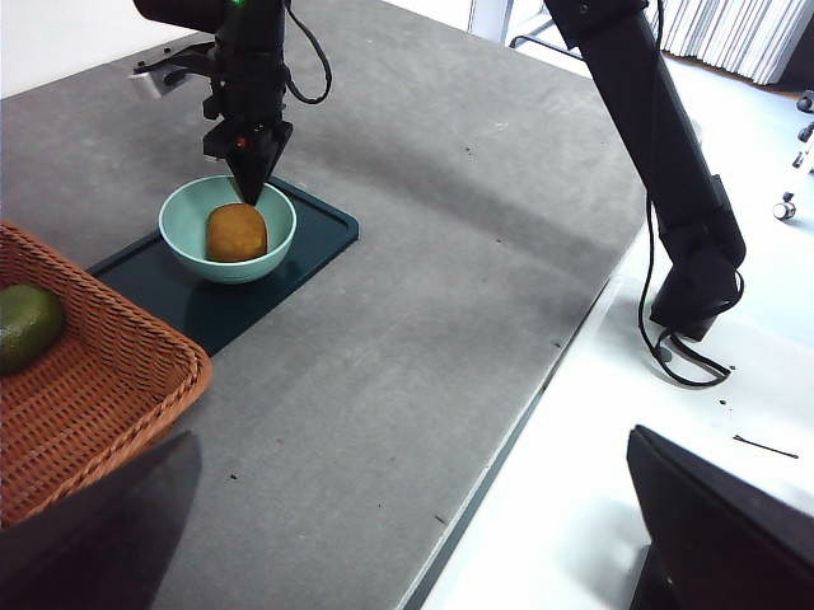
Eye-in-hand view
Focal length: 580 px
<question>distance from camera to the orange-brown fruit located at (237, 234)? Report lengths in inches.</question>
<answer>21.1 in</answer>
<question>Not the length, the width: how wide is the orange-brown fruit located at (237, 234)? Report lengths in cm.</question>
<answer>5.4 cm</answer>
